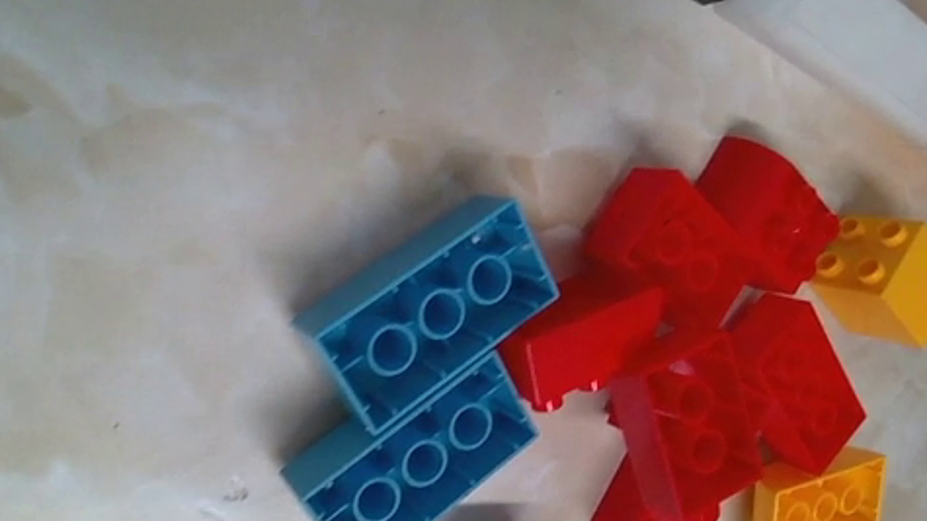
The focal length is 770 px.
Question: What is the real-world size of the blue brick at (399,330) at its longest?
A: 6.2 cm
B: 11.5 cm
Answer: A

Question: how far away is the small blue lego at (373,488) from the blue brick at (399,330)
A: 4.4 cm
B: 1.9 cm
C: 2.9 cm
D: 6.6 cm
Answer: A

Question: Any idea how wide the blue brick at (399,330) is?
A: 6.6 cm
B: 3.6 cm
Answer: B

